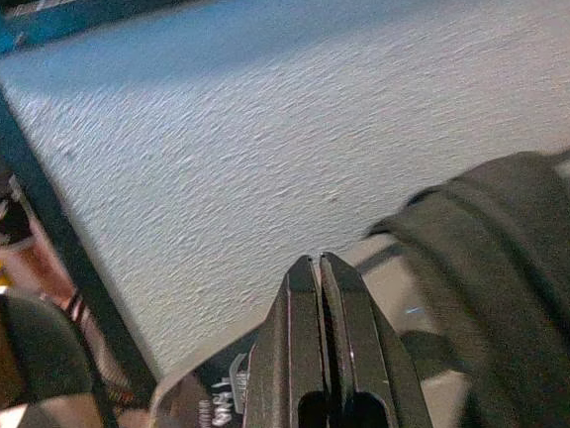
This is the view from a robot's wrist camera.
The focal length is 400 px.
Question: How far back from the lens is pixel (214, 399)?
[A] 41 centimetres
[B] 28 centimetres
[C] 18 centimetres
[D] 12 centimetres
Answer: C

Question: the depth at pixel (450, 212)?
[A] 4 centimetres
[B] 12 centimetres
[C] 7 centimetres
[D] 21 centimetres
Answer: D

Question: which one closer to camera, pixel (155, 28) or pixel (453, 252)?
[A] pixel (155, 28)
[B] pixel (453, 252)
Answer: B

Question: So how far away from us is pixel (19, 39) in this picture?
[A] 13 centimetres
[B] 27 centimetres
Answer: B

